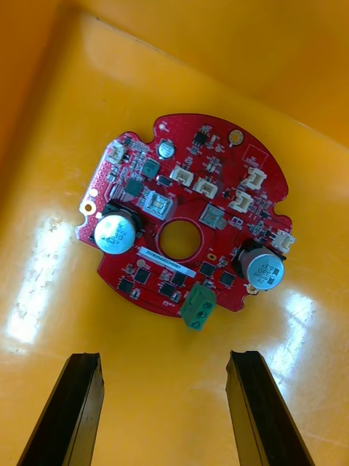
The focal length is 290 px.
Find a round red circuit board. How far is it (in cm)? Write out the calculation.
Pixel: (185, 233)
Edges: (145, 309), (231, 123)
Size in pixels = sqrt((231 - 145)**2 + (309 - 123)**2) = 205 px
Physical size ~ 9.1 cm
Distance from the camera = focal length * physical size / size in pixels = 290 * 9.1 / 205 = 12.9 cm
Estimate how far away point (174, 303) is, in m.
0.134
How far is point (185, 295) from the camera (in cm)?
13.4
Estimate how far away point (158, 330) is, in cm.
13.8
